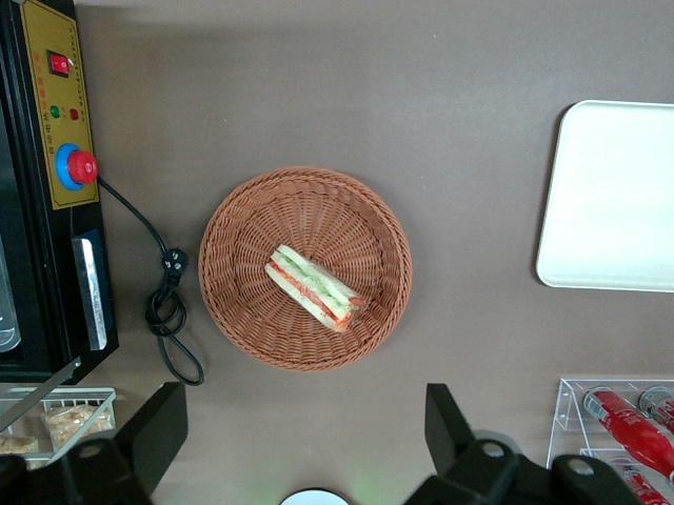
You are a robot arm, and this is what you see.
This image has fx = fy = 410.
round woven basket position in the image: column 243, row 221
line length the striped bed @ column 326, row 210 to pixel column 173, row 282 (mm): Striped bed not visible.
